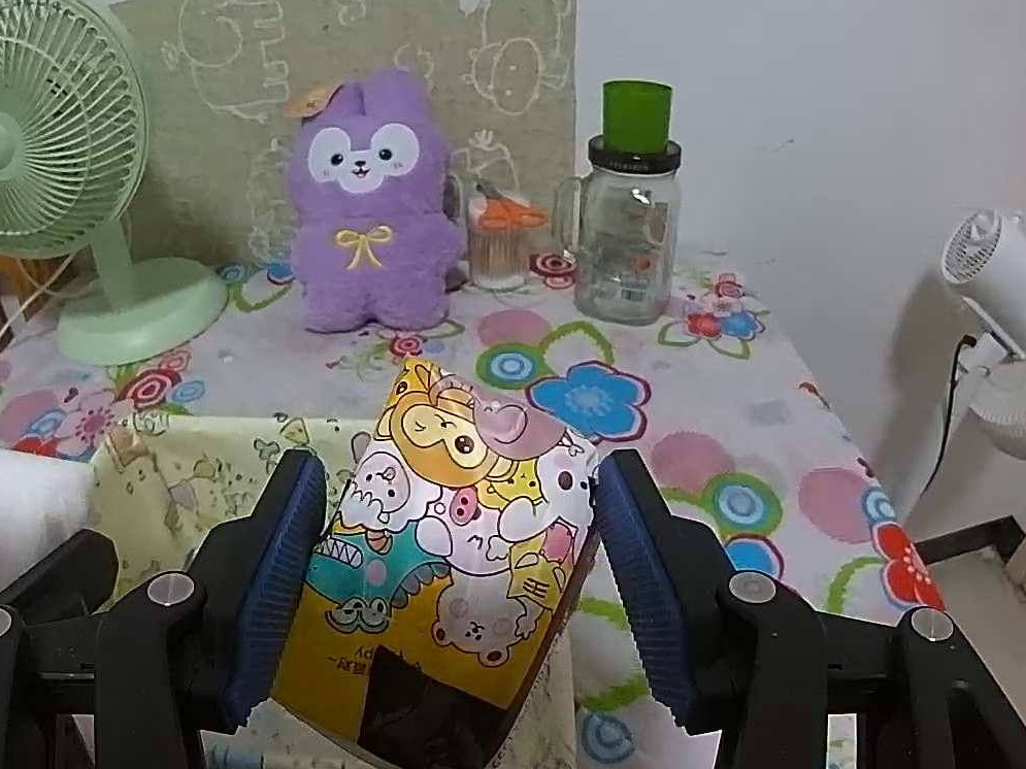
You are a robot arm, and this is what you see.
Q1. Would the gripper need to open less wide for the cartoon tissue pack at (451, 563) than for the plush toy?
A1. yes

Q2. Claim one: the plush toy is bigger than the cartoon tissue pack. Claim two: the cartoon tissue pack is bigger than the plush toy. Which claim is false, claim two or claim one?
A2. claim two

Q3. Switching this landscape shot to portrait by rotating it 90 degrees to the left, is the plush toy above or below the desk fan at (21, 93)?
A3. above

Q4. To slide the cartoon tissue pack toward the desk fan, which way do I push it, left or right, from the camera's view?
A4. left

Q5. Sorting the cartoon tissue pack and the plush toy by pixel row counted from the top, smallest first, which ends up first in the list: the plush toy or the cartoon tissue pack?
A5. the plush toy

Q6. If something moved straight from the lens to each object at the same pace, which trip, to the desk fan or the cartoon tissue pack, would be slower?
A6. the desk fan

